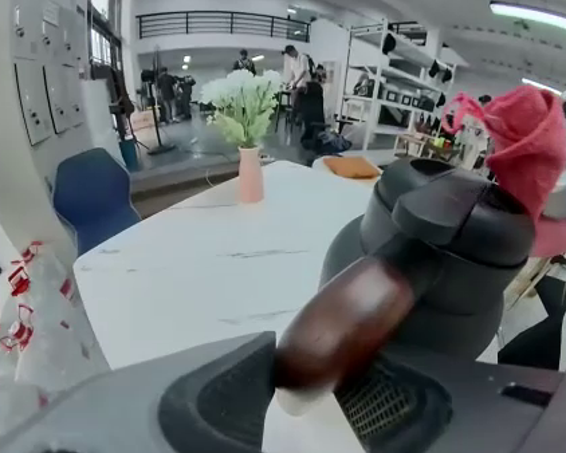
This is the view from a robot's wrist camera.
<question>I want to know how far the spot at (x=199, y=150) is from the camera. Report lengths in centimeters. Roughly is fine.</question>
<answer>264 cm.</answer>
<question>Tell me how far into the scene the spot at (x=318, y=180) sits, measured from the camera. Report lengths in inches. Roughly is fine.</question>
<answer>24 in.</answer>
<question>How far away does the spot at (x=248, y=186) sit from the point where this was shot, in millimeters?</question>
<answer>474 mm.</answer>
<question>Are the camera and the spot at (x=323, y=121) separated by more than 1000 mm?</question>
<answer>Yes.</answer>
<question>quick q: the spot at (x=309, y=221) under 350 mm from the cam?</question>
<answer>No.</answer>
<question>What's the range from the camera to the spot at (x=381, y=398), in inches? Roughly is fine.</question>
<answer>2 in.</answer>
